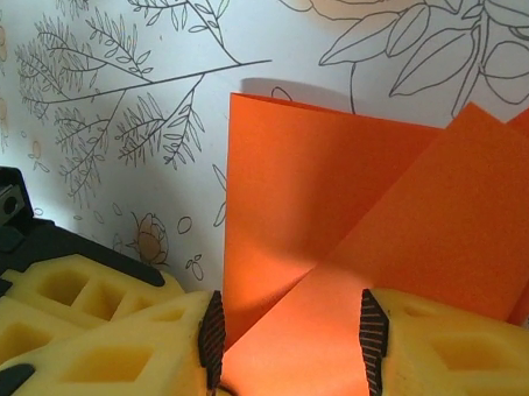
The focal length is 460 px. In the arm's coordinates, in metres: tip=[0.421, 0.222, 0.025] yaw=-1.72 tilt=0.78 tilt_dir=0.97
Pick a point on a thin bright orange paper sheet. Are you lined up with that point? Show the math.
Thin bright orange paper sheet: pixel (309, 172)
Where the gripper would land if lowered straight down: (309, 301)
Gap right in the picture ~ -0.001 m
Gap up in the picture ~ 0.027 m
Picture right, in the arm's axes = (cos(yaw), sin(yaw)) = (cos(-1.72), sin(-1.72)) = (-0.149, -0.989)
Picture up, in the arm's axes = (-sin(yaw), cos(yaw)) = (0.989, -0.149)
Move = gap right * picture right + gap up * picture up = -0.001 * (-0.149, -0.989) + 0.027 * (0.989, -0.149) = (0.027, -0.003) m
New position = tip + move = (0.421, 0.222) + (0.027, -0.003) = (0.448, 0.219) m
Distance to move = sqrt(0.027**2 + (-0.003)**2) = 0.027 m
Lined up (within 0.02 m)? 0.027 >= 0.02, so no
